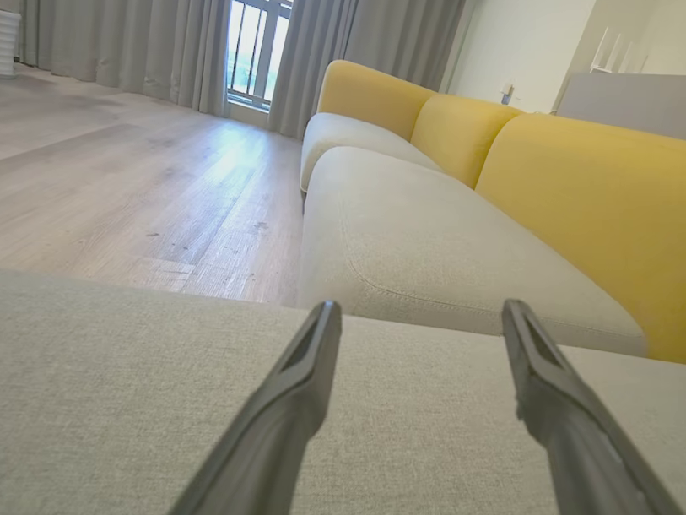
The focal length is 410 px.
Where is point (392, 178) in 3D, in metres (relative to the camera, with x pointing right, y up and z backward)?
(0.132, 0.207, -1.093)

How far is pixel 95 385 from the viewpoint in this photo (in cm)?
23.6

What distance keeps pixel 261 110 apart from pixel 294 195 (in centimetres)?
175.2

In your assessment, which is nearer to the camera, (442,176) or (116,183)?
(442,176)

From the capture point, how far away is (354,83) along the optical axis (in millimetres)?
2595

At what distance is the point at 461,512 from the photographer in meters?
0.192

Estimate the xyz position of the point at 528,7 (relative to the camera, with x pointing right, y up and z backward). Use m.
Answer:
(0.984, 1.347, -2.118)

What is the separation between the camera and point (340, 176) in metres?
1.059

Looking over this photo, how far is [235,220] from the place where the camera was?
5.080ft

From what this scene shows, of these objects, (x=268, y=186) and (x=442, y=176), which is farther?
(x=268, y=186)

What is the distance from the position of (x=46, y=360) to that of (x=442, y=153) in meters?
1.940

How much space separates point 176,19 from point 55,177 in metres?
2.231

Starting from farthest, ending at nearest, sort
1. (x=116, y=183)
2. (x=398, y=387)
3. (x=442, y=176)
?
(x=116, y=183) > (x=442, y=176) > (x=398, y=387)

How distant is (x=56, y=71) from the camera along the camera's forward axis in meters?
3.215

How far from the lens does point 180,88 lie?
10.988 ft

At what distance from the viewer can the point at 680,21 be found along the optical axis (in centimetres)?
140.7

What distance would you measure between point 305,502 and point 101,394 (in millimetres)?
120

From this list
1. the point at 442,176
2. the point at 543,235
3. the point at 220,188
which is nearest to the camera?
the point at 543,235

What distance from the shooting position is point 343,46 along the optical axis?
129.62 inches

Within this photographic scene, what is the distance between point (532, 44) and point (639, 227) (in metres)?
1.636

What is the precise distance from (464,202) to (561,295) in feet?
1.645

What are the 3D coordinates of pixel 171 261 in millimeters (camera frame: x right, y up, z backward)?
(-440, -12, -1175)

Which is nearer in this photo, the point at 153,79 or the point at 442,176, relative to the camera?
the point at 442,176
